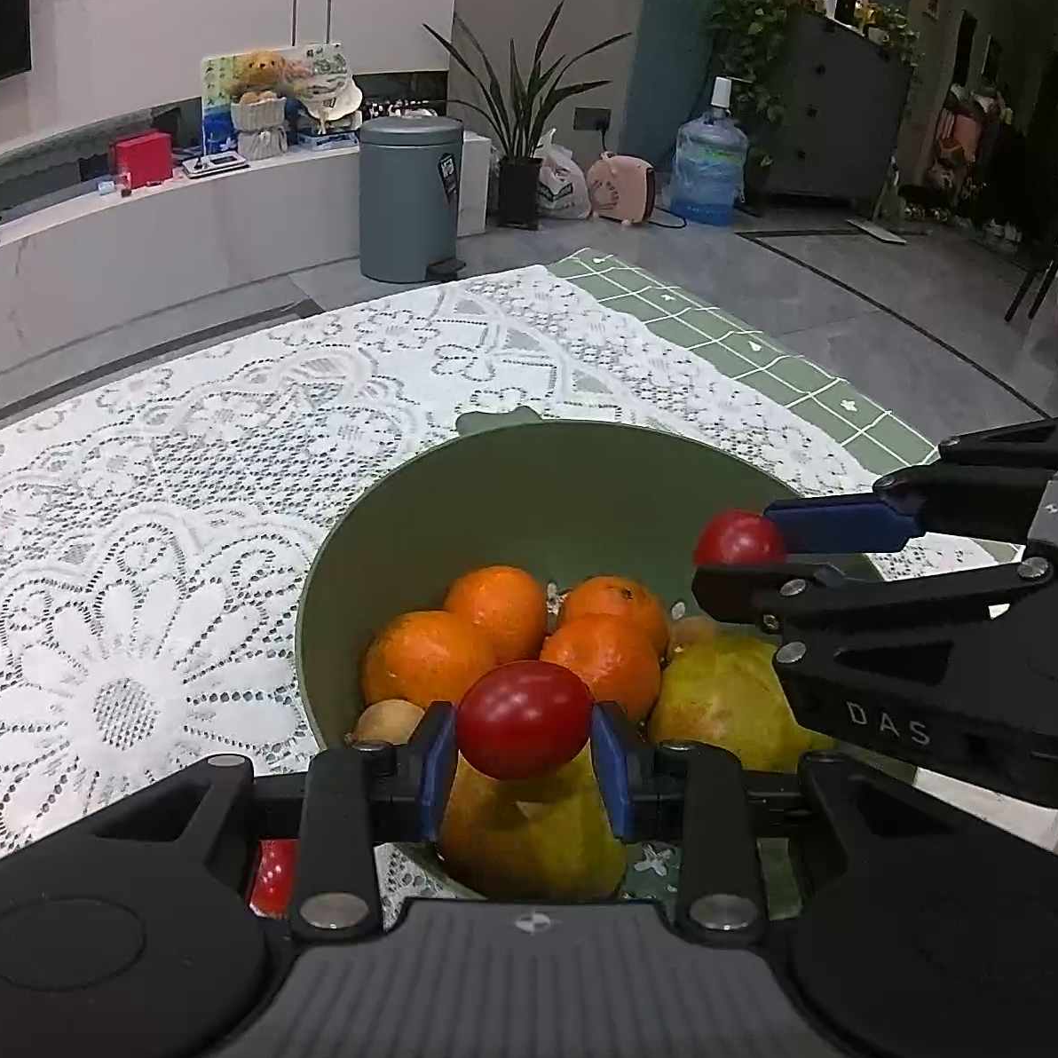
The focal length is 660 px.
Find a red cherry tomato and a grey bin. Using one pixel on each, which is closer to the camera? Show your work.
Red cherry tomato: pixel (525, 719), depth ≈ 14.3 cm
Grey bin: pixel (409, 200), depth ≈ 136.2 cm
Comparison: 14.3 < 136.2
Closer to the camera: red cherry tomato
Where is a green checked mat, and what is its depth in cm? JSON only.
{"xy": [751, 342], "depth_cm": 52.2}
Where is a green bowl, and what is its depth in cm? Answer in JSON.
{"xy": [493, 493], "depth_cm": 25.8}
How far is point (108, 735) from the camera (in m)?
0.224
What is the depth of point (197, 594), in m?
0.283
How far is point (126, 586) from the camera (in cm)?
28.0
